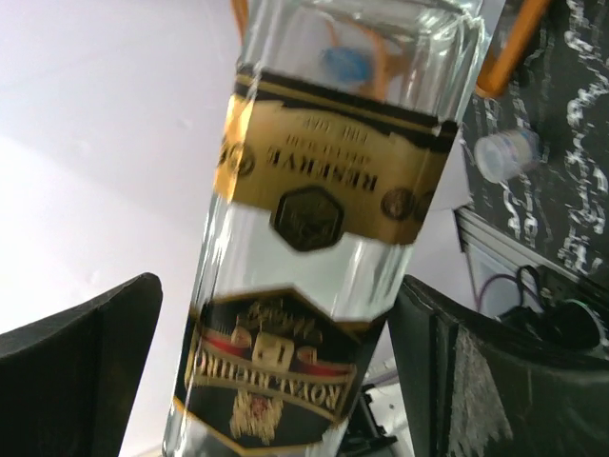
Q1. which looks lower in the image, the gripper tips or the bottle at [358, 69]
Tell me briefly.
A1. The gripper tips are lower in the image.

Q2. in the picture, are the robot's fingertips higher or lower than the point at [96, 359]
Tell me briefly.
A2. The robot's fingertips are higher in the picture.

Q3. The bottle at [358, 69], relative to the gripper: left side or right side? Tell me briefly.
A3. To grasp the bottle at [358, 69], the jaws have to slide right.

